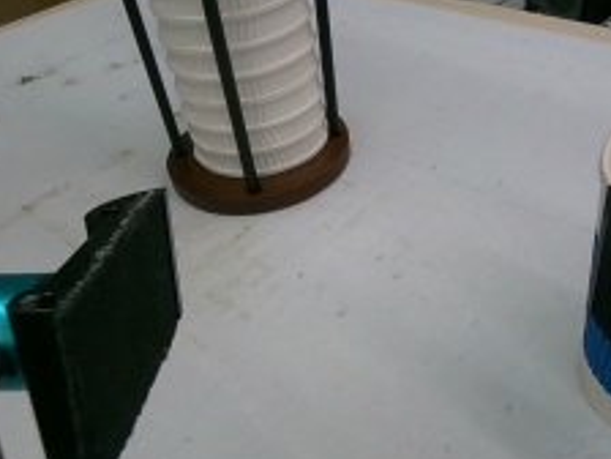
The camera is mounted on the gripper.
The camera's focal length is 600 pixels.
Taking 1 meter as the threshold, is the spot at x=47, y=42 beyond it from the camera? Write 1 for yes and 0 for no.
0
camera to the spot at x=290, y=362 distance pls
Use meters.
0.238
Which is farther out, the holder at x=257, y=181 or the spot at x=407, y=422?
holder at x=257, y=181
If I'm looking through this camera, how far away is the spot at x=606, y=326? Use meters.
0.104
Camera-to-spot at x=380, y=219 range? Use meters.
0.300
What's the length of the vector from the spot at x=290, y=362 to the spot at x=219, y=230? Use meters.
0.098
How far does the spot at x=219, y=230 lie from the point of view of this shot? Use meters.
0.311
what is distance of the spot at x=505, y=184 to the camera
Use meters.
0.309
